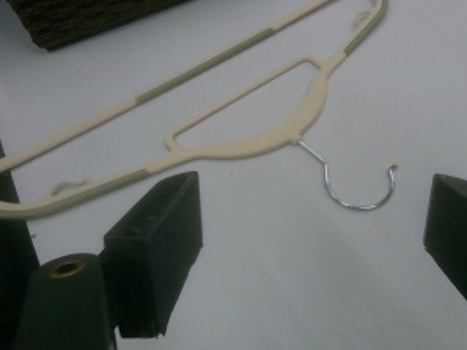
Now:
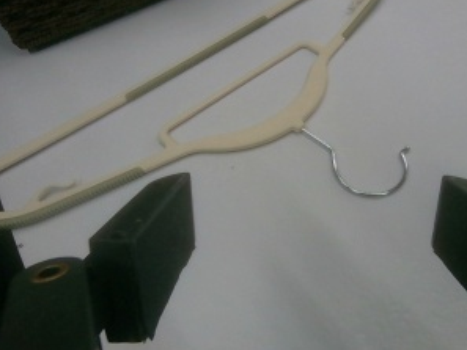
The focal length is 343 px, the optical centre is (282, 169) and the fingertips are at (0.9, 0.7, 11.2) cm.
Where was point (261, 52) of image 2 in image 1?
[266, 63]
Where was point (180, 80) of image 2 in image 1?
[187, 87]
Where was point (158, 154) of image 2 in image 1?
[163, 157]
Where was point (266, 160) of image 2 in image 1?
[263, 169]
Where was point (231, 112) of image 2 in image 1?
[234, 120]
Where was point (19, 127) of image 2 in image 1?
[35, 124]
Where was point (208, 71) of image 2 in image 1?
[214, 79]
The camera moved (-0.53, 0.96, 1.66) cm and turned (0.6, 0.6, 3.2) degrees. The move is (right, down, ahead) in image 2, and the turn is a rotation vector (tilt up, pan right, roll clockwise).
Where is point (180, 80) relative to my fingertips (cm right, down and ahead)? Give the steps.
In image 1: (187, 87)
Lens distortion: small
Corrected for the turn = (187, 87) rotated by (-0.6, -0.6, -3.2) degrees = (179, 96)
Shift in y = 96 − 80 = 16 px
Pixels from centre = 96 − 169 = -73 px
Depth = (focal length × move down − pixels from centre × move ahead) / shift = (343 × 0.96 − (-73) × 1.66) / 16 = (329.28 − (-121.18)) / 16 = 450.46 / 16 = 28.2 cm
Right of the camera = (x − centre x) × depth / focal length = (180 − 282) × 28.2 / 343 = -8.4 cm
Down from the camera = (y − centre y) × depth / focal length = (80 − 169) × 28.2 / 343 = -7.3 cm
Offset = (right, down, depth) − fingertips = (-8.4, -7.3, 28.2) − (0.9, 0.7, 11.2) = (-9.3, -8.0, 17.0) cm
Between the fingers? no
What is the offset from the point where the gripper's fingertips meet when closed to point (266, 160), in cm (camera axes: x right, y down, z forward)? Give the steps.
In image 1: (263, 169)
Lens distortion: small
Corrected for the turn = (263, 169) rotated by (-0.6, -0.6, -3.2) degrees = (260, 174)
Shift in y = 174 − 160 = 14 px
Pixels from centre = 174 − 169 = 5 px
Depth = (focal length × move down − pixels from centre × move ahead) / shift = (343 × 0.96 − 5 × 1.66) / 14 = (329.28 − 8.3) / 14 = 320.98 / 14 = 22.9 cm
Right of the camera = (x − centre x) × depth / focal length = (266 − 282) × 22.9 / 343 = -1.1 cm
Down from the camera = (y − centre y) × depth / focal length = (160 − 169) × 22.9 / 343 = -0.6 cm
Offset = (right, down, depth) − fingertips = (-1.1, -0.6, 22.9) − (0.9, 0.7, 11.2) = (-2.0, -1.3, 11.7) cm
Between the fingers? no
